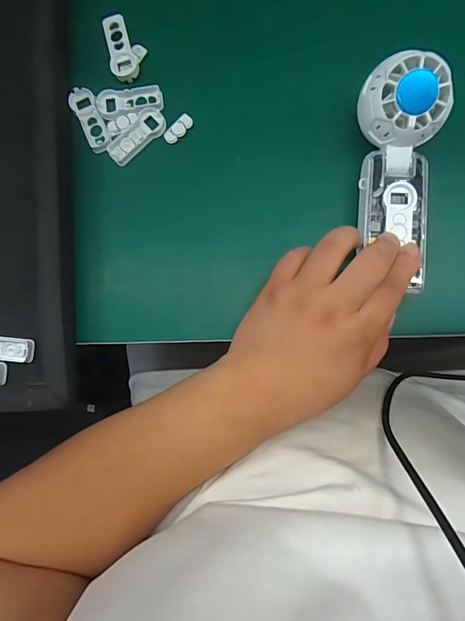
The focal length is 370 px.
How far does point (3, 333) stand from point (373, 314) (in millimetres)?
287

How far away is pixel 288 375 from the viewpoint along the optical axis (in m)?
0.25

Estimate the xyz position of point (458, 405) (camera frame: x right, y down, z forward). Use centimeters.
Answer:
(26.3, 11.0, 42.5)

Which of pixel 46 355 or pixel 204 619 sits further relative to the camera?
pixel 46 355

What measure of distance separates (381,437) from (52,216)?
12.03 inches

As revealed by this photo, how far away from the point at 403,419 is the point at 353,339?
0.11 meters

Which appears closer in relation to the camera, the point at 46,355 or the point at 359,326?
the point at 359,326

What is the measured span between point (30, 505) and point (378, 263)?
0.923 ft

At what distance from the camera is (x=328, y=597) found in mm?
178

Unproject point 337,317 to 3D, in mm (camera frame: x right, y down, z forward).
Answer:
(68, 4, 237)

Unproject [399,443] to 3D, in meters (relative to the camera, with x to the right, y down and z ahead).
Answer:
(0.118, 0.094, 0.259)

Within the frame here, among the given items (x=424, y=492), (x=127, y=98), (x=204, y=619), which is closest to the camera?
(x=204, y=619)

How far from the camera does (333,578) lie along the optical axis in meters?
0.19

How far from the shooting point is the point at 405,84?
0.25m

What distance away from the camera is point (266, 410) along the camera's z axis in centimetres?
24.8

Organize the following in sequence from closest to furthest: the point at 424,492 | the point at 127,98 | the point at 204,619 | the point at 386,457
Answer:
1. the point at 204,619
2. the point at 424,492
3. the point at 386,457
4. the point at 127,98

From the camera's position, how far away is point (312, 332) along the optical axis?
0.790 feet

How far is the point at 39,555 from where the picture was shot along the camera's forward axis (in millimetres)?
239

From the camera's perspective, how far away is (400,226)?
0.27 meters

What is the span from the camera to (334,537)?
0.674 feet

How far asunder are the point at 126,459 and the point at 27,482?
70mm

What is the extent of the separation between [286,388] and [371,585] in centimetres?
11.2

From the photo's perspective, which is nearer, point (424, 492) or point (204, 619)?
point (204, 619)
